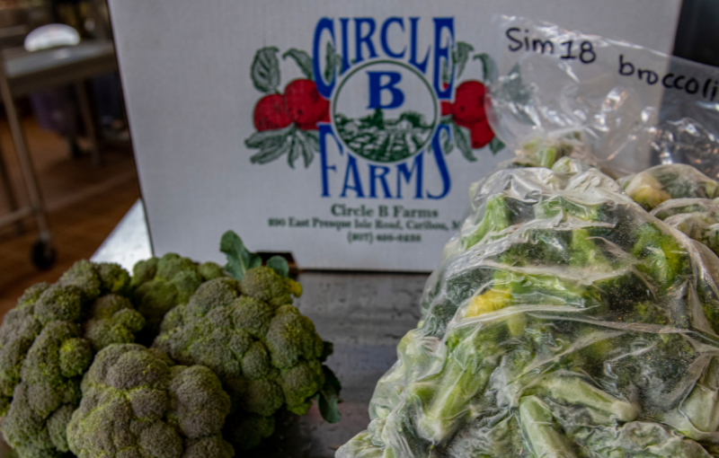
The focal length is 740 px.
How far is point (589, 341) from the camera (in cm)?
47.1
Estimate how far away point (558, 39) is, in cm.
70.9
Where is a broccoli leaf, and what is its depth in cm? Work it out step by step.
Location: (329, 397)
Edge pixels: (328, 367), (330, 422)
Size in the image = √((330 - 328)² + (422 - 367)²) = 55 px
Physical size ≈ 4.6 cm
Distance from the camera = focal length × physical size / size in the image = 740 × 4.6 / 55 = 61.9 cm
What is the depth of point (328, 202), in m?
0.804
